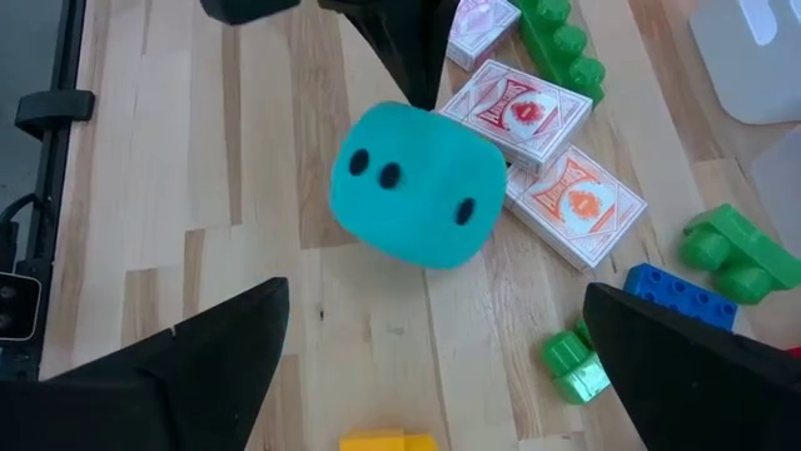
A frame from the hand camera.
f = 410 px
Q: Should the gripper translate right or left in the image frame to increase separation from the green brick at (727,248)?
A: left
Q: Which of these two is closer to the gripper's fingertips: the teal dotted die or the long plastic brick at (652,283)?
A: the teal dotted die
Q: If someone slid the green brick at (727,248) over to the teal dotted die, would it travel up or down in the frame?
A: up
